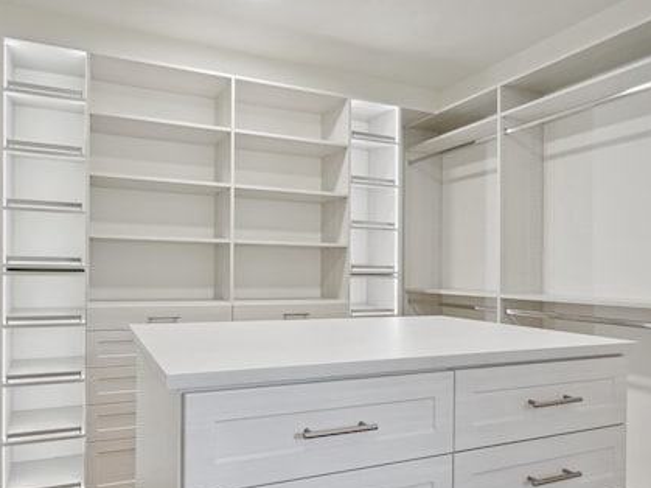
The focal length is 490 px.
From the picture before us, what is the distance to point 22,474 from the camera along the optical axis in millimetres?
2304

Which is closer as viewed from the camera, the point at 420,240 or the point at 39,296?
the point at 39,296

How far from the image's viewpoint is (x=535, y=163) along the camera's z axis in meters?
3.16

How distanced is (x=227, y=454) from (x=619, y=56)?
9.08 feet

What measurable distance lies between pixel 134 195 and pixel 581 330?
9.06 ft

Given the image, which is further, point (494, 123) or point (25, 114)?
point (494, 123)

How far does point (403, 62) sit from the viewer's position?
3.44 metres

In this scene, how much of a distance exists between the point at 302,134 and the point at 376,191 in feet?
2.24

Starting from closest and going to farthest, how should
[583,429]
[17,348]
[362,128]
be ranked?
[583,429]
[17,348]
[362,128]

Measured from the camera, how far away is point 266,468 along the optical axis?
93cm

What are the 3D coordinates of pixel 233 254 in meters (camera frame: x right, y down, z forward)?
(-0.59, 0.07, 3.04)

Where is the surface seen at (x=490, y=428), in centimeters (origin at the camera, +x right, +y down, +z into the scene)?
(39, 44, 120)

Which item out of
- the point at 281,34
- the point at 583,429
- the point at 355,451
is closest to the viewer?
the point at 355,451

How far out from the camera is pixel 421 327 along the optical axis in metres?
1.77

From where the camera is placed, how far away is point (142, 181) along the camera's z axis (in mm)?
2632

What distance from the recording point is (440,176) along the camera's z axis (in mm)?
3964

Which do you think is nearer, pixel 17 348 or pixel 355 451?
pixel 355 451

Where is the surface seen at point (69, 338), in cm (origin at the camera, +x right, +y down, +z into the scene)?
(-144, 53, 256)

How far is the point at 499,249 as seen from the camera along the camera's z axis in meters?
3.01

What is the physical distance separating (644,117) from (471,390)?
2156 millimetres

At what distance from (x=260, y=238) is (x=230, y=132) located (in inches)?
29.4

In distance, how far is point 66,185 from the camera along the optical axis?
2651mm

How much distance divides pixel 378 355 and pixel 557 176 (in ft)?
7.96
